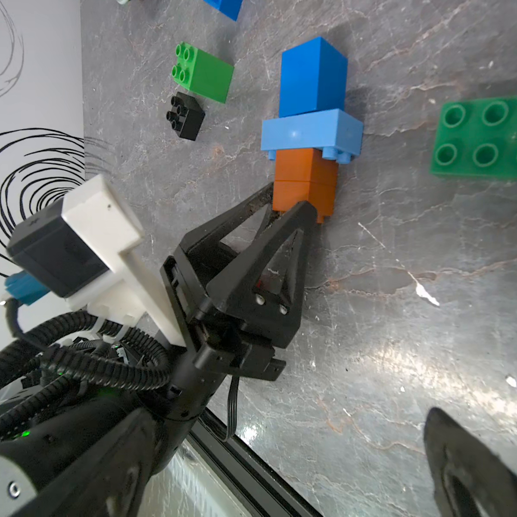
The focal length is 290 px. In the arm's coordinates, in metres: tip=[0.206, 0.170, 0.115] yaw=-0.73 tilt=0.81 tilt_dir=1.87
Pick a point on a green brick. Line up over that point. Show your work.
Green brick: at (502, 138)
Going straight down, the gripper lands at: (411, 335)
Error right in the picture ≈ 0.042 m
Error up in the picture ≈ 0.097 m
Picture right, in the arm's axes = (cos(yaw), sin(yaw)) = (cos(-0.73), sin(-0.73)) = (0.745, -0.667)
Picture up, in the arm's axes = (-sin(yaw), cos(yaw)) = (0.667, 0.745)
Move = error right × picture right + error up × picture up = 0.042 × (0.745, -0.667) + 0.097 × (0.667, 0.745) = (0.096, 0.044) m
Target = tip + move = (0.206, 0.170) + (0.096, 0.044) = (0.302, 0.214) m
Length of the move = √(0.096² + 0.044²) = 0.106 m
Lined up already (within 0.02 m)? 0.106 ≥ 0.02, so no
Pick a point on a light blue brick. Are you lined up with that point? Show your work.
Light blue brick: at (329, 130)
Going straight down, the gripper lands at: (411, 335)
Error right in the picture ≈ -0.040 m
Error up in the picture ≈ 0.116 m
Picture right, in the arm's axes = (cos(yaw), sin(yaw)) = (cos(-0.73), sin(-0.73)) = (0.745, -0.667)
Picture up, in the arm's axes = (-sin(yaw), cos(yaw)) = (0.667, 0.745)
Move = error right × picture right + error up × picture up = -0.040 × (0.745, -0.667) + 0.116 × (0.667, 0.745) = (0.048, 0.113) m
Target = tip + move = (0.206, 0.170) + (0.048, 0.113) = (0.254, 0.283) m
Length of the move = √(0.048² + 0.113²) = 0.123 m
Lined up (within 0.02 m)? 0.123 ≥ 0.02, so no
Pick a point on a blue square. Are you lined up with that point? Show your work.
Blue square: at (315, 65)
Going straight down, the gripper lands at: (411, 335)
Error right in the picture ≈ -0.050 m
Error up in the picture ≈ 0.152 m
Picture right, in the arm's axes = (cos(yaw), sin(yaw)) = (cos(-0.73), sin(-0.73)) = (0.745, -0.667)
Picture up, in the arm's axes = (-sin(yaw), cos(yaw)) = (0.667, 0.745)
Move = error right × picture right + error up × picture up = -0.050 × (0.745, -0.667) + 0.152 × (0.667, 0.745) = (0.064, 0.147) m
Target = tip + move = (0.206, 0.170) + (0.064, 0.147) = (0.270, 0.317) m
Length of the move = √(0.064² + 0.147²) = 0.160 m
Lined up (within 0.02 m)? 0.160 ≥ 0.02, so no
